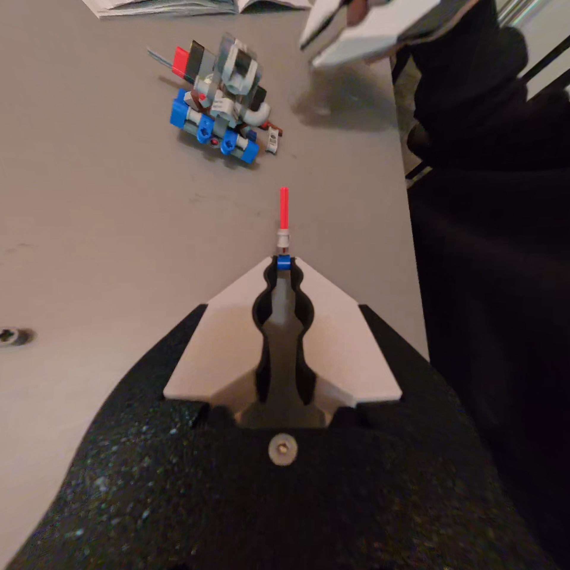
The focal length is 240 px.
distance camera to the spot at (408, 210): 25.1 centimeters
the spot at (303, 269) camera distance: 11.9 centimeters
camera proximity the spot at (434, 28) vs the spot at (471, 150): the spot at (434, 28)
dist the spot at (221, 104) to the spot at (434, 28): 17.3 centimeters
